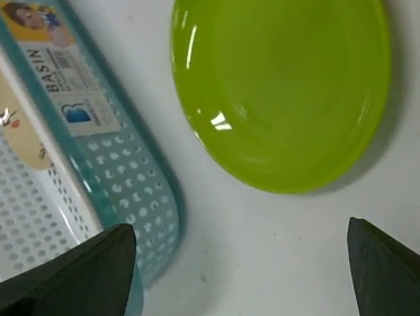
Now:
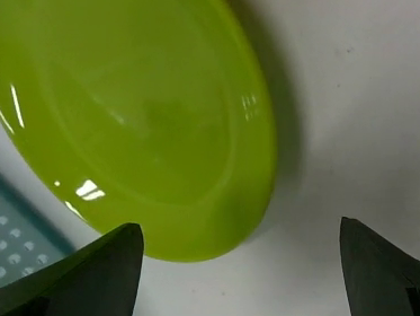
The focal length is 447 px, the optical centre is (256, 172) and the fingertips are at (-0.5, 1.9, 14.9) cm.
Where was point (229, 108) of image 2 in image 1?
[353, 77]
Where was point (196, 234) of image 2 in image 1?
[297, 172]
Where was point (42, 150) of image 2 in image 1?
[193, 88]
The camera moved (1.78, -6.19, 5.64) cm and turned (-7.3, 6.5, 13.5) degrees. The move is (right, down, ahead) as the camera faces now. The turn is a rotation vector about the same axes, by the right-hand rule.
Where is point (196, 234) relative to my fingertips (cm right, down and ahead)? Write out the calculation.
Match in image 1: (297, 172)
Lens distortion: small
Corrected for the turn = (297, 172) rotated by (7.3, -6.5, -13.5) degrees = (239, 112)
Disparity in y = 112 - 234 = -122 px
Pixels from centre = 112 - 172 = -60 px
Depth = (focal length * move down - pixels from centre * move ahead) / disparity = (447 * (-6.19) - (-60) * 5.64) / (-122) = (-2766.93 - (-338.4)) / (-122) = -2428.53 / (-122) = 19.9 cm
Right of the camera = (x - centre x) * depth / focal length = (196 - 256) * 19.9 / 447 = -2.7 cm
Down from the camera = (y - centre y) * depth / focal length = (234 - 172) * 19.9 / 447 = 2.8 cm
Offset = (right, down, depth) - fingertips = (-2.7, 2.8, 19.9) - (-0.5, 1.9, 14.9) = (-2.2, 0.9, 5.0) cm
Between the fingers? no
